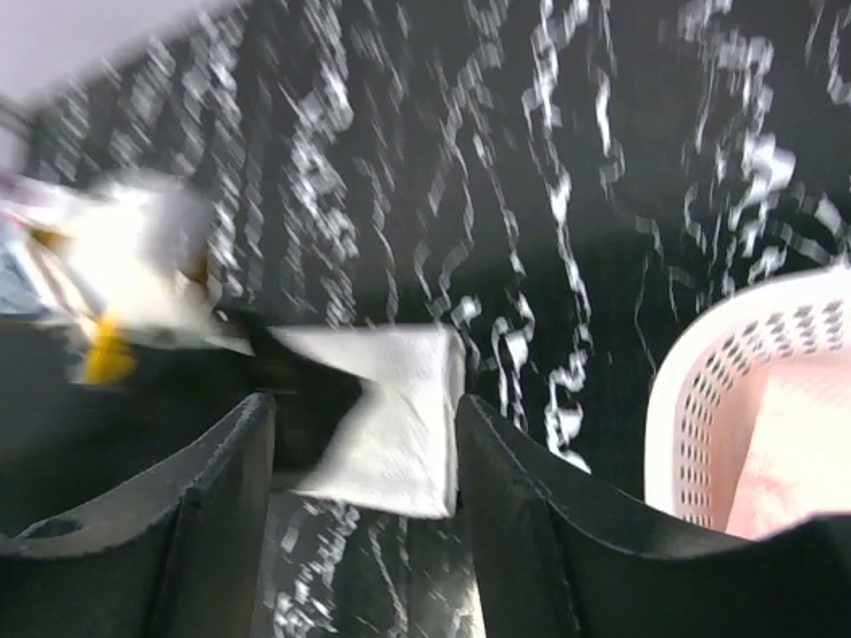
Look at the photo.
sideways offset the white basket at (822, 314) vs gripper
21.7 centimeters right
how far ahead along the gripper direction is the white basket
11.6 centimeters
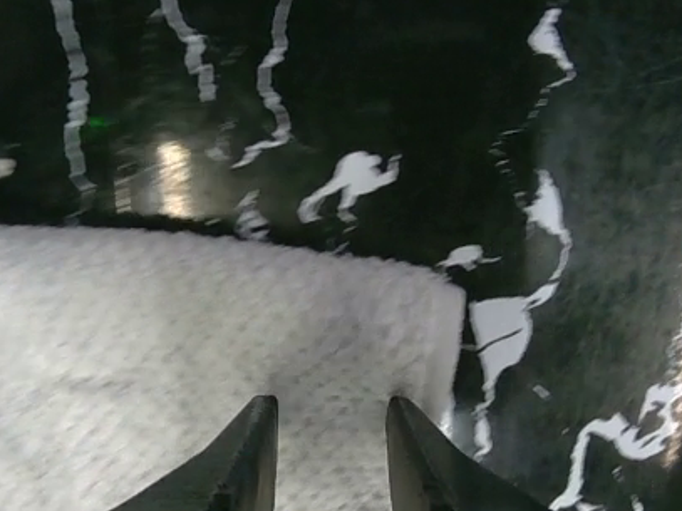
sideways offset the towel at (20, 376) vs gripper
7.4 centimeters left
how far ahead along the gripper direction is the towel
1.1 centimeters
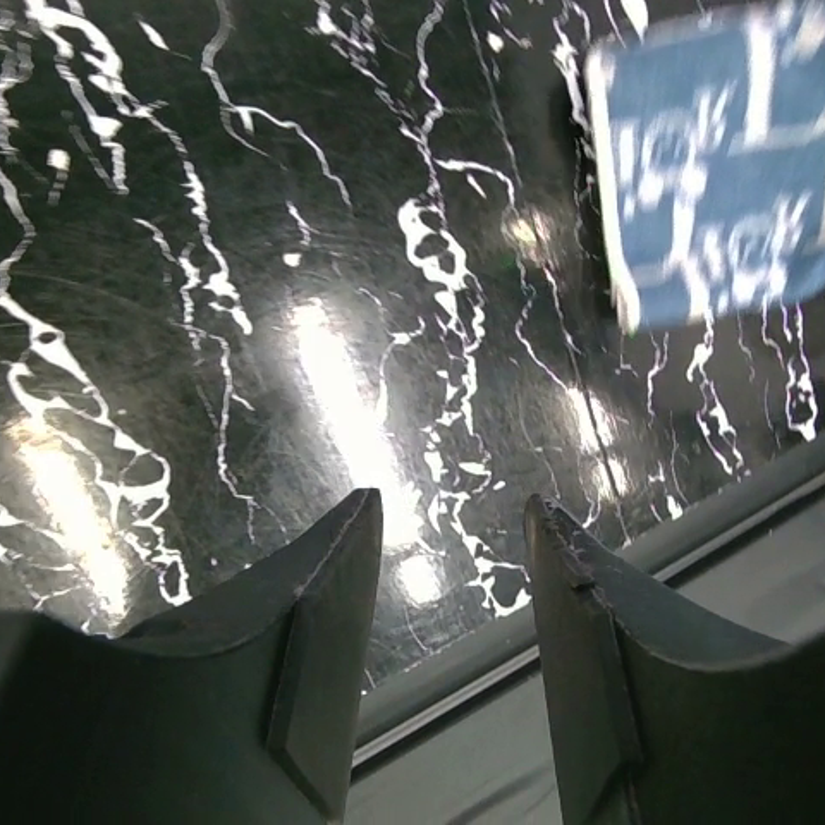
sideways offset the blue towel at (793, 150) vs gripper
15.2 centimeters right
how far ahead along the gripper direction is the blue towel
20.8 centimeters
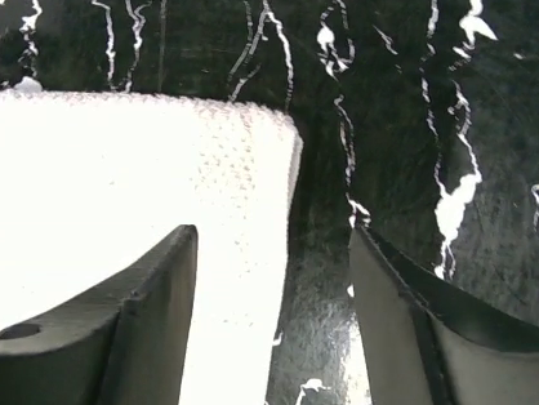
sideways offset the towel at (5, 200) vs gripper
10.8 centimeters left
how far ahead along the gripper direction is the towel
4.1 centimeters
